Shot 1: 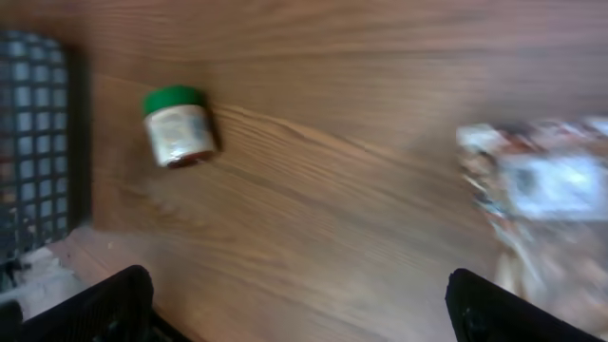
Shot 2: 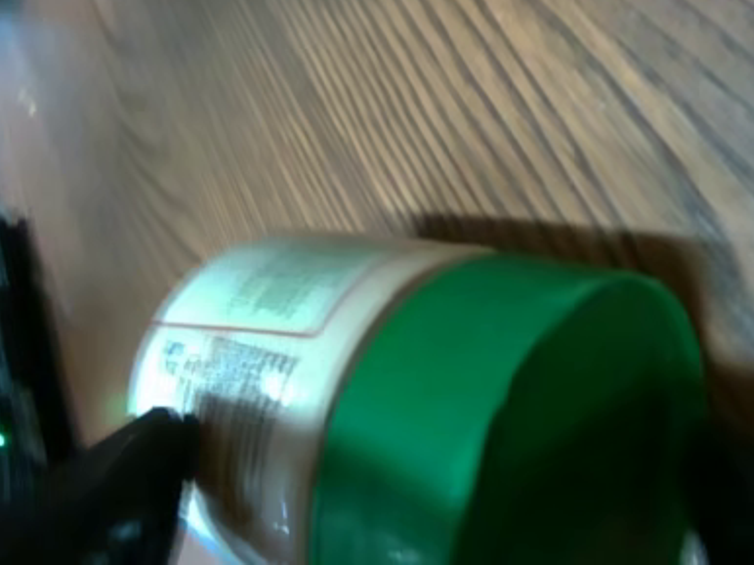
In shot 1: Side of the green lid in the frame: left.
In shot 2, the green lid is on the right.
